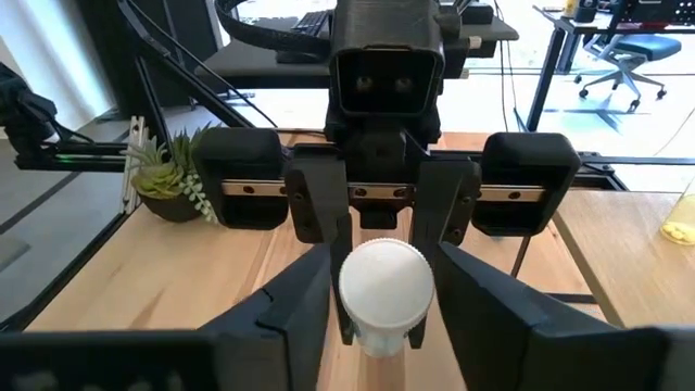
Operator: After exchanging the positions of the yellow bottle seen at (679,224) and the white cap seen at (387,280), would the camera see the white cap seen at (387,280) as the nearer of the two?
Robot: no
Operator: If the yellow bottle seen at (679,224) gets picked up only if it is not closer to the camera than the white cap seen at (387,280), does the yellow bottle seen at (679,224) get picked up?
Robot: yes
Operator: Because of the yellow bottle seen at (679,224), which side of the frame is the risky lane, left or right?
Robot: right
